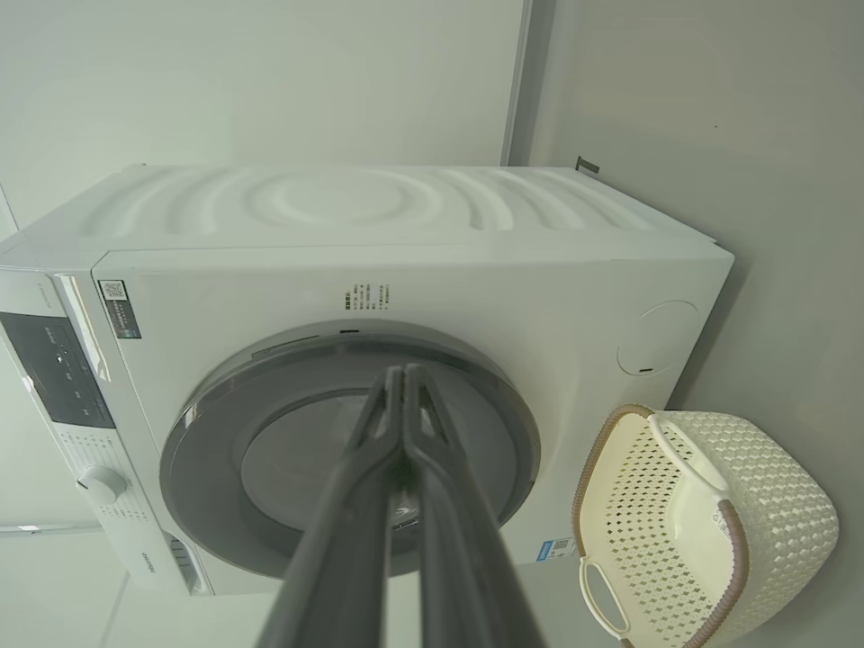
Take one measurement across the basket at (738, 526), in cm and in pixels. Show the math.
Physical size ≈ 30.7 cm
Opposite edges: (574, 526), (837, 526)
Size in pixels = 837 - 574 = 263 px
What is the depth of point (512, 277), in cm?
45.8
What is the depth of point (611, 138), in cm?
76.9
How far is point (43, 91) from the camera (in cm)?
83.8
